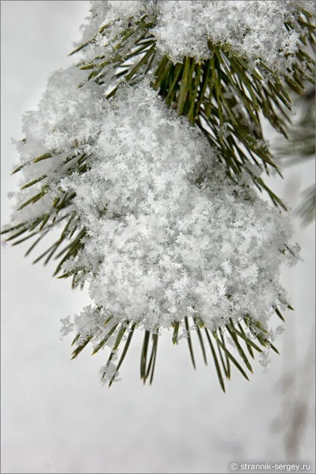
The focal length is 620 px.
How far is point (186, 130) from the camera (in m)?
0.265
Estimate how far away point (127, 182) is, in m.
0.254
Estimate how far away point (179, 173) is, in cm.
25.4
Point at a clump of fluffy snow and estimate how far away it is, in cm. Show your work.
Position in the image: (151, 213)
Edges: (42, 96), (265, 324)
Span in the image = sqrt((265 - 42)^2 + (324 - 96)^2) = 319 px
Actual span: about 13.0 cm
Depth = focal length * actual span / span in the image = 620 * 13.0 / 319 = 25.3 cm
